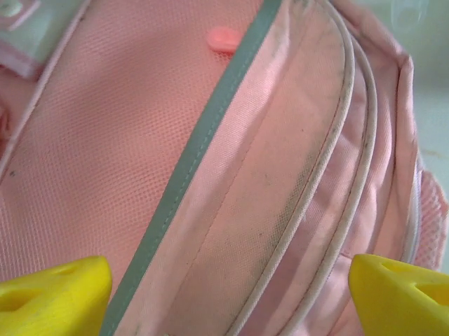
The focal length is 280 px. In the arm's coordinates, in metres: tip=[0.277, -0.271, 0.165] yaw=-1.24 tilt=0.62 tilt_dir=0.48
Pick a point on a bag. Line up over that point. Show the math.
Bag: at (267, 161)
Spot straight below the gripper: (237, 253)
Error right in the picture ≈ 0.014 m
Error up in the picture ≈ 0.042 m
Picture right, in the arm's axes = (cos(yaw), sin(yaw)) = (cos(-1.24), sin(-1.24)) = (0.325, -0.946)
Picture up, in the arm's axes = (-sin(yaw), cos(yaw)) = (0.946, 0.325)
Move = error right * picture right + error up * picture up = 0.014 * (0.325, -0.946) + 0.042 * (0.946, 0.325) = (0.044, 0.000) m
Target = tip + move = (0.277, -0.271) + (0.044, 0.000) = (0.321, -0.271) m
Length of the move = sqrt(0.044^2 + 0.000^2) = 0.044 m
Lined up before the move (within 0.02 m)? 0.044 >= 0.02, so no
